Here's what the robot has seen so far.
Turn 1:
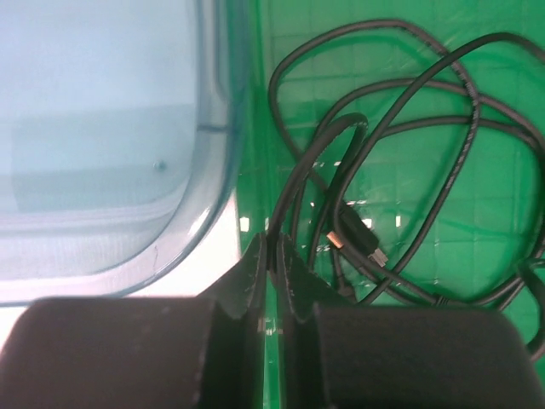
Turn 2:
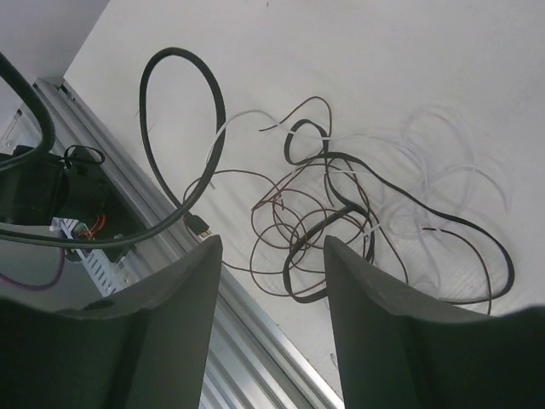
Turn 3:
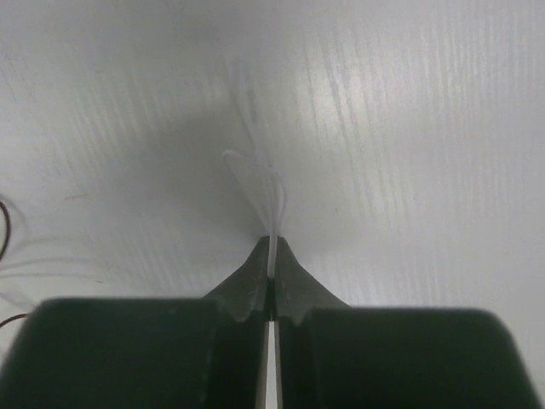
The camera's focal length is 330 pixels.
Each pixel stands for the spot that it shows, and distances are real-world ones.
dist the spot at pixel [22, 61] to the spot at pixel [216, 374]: 14.8 cm
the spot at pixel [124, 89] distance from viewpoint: 13.0 cm
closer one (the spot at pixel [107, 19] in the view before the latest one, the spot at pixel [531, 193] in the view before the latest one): The spot at pixel [531, 193] in the view before the latest one
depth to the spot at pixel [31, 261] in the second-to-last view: 53.7 cm
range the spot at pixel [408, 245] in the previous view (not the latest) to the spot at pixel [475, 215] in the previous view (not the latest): 6.0 cm
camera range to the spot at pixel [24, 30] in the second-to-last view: 55.0 cm
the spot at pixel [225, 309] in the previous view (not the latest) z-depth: 37.5 cm
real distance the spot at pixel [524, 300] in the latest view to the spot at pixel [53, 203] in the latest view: 23.7 cm
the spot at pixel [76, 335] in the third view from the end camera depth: 3.1 cm
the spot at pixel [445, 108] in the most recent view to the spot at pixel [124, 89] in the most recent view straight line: 13.1 cm
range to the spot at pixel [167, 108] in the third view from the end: 22.0 cm
